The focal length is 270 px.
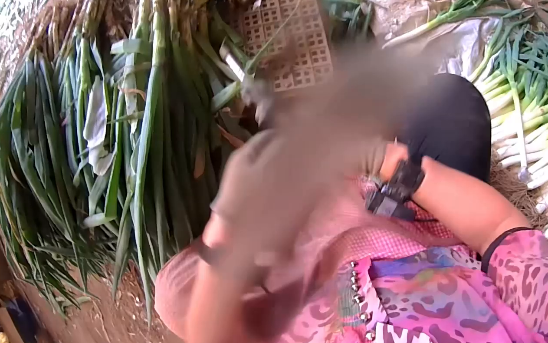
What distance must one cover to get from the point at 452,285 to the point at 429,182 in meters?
0.141

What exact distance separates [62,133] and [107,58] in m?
0.213

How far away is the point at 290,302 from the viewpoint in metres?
0.399

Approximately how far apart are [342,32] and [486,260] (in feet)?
2.647

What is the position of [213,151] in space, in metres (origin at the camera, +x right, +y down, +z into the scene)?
(-0.133, -0.046, 0.582)

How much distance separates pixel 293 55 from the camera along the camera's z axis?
23.03 inches

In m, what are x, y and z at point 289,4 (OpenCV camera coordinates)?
(0.031, -0.440, 0.599)

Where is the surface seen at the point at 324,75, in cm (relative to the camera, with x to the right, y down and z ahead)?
(11.2, -22.5, 58.1)

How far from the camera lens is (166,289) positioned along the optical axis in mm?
388

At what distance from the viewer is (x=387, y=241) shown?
36.8 cm

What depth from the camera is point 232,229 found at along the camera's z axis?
1.029ft

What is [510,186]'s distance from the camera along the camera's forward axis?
0.502 m

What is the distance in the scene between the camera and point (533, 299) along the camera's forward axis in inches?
4.50

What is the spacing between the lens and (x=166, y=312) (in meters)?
0.374

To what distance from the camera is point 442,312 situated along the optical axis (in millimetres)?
162
